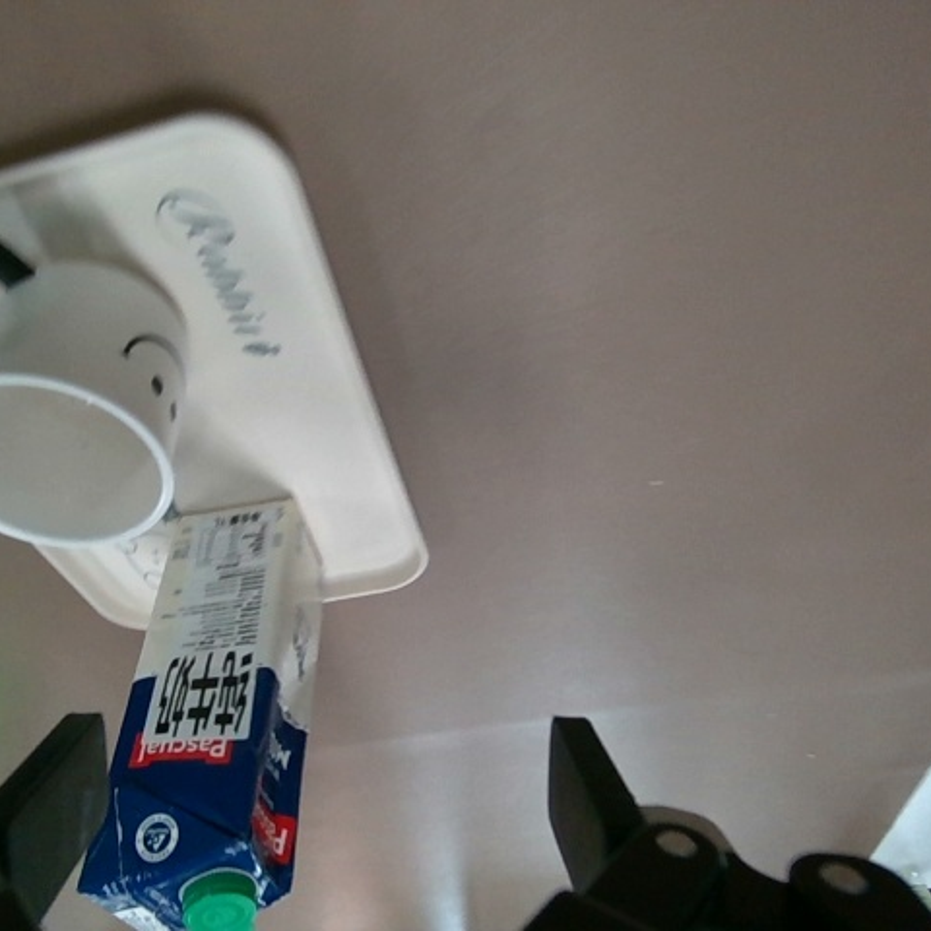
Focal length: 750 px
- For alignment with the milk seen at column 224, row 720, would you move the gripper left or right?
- Left.
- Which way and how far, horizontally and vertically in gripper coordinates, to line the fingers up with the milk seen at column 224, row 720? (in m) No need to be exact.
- The gripper should go 0.06 m left and 0.07 m down.
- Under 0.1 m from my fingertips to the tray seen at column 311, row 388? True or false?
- False.
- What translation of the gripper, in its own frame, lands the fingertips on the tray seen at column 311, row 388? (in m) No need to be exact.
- In the end effector's own frame, reaching the tray seen at column 311, row 388 takes a move of 0.02 m left, 0.09 m up and 0.22 m forward.
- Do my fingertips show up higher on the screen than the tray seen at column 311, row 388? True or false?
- False.
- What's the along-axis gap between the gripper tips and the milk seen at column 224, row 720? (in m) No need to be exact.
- Looks like 0.17 m.
